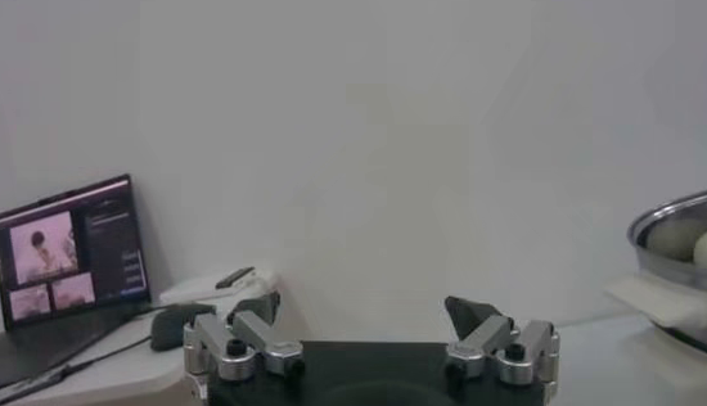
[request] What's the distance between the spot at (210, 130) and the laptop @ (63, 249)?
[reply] 0.401 m
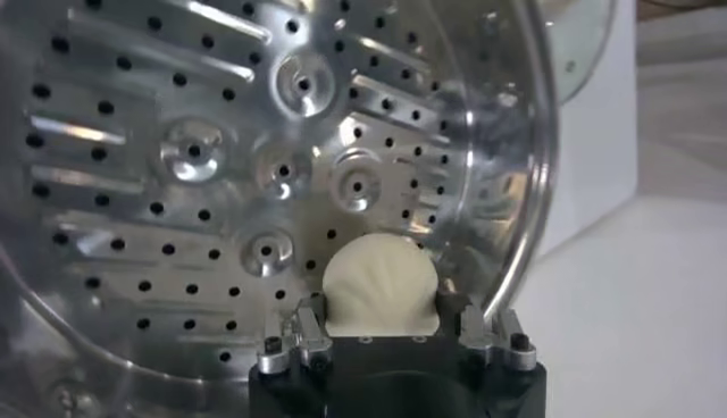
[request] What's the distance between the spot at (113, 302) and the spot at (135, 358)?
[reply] 0.036 m
